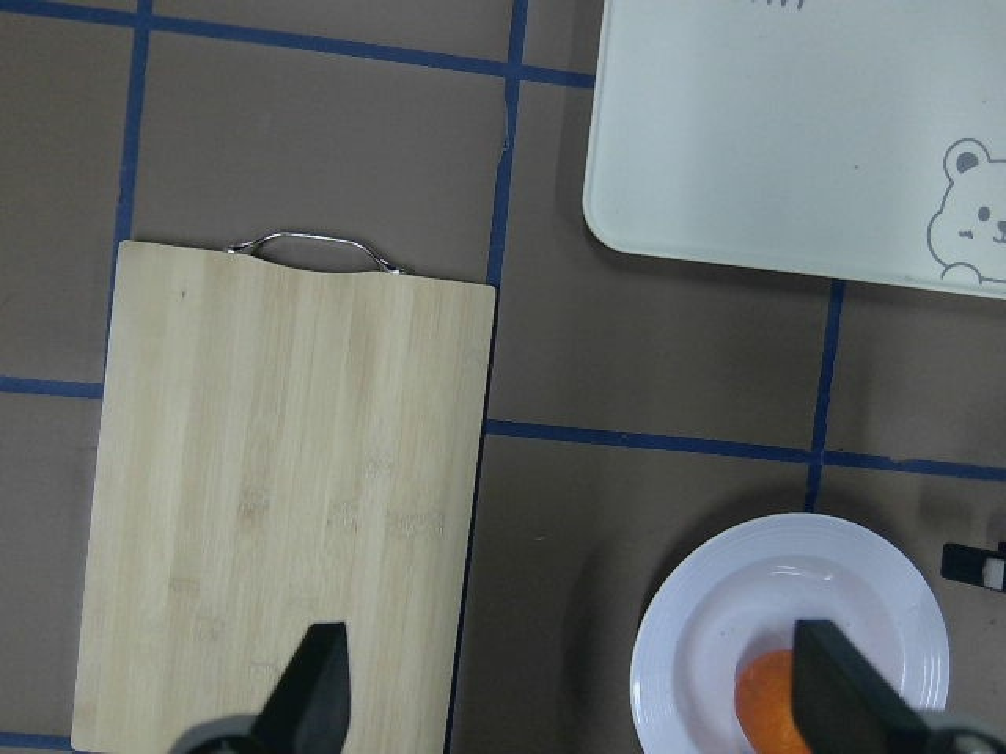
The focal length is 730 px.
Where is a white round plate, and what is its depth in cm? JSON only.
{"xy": [728, 605], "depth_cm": 51.0}
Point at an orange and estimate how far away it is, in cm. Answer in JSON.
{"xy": [763, 695], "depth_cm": 46.9}
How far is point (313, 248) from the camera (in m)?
0.484
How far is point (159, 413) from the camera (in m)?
0.471
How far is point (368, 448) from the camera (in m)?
0.483
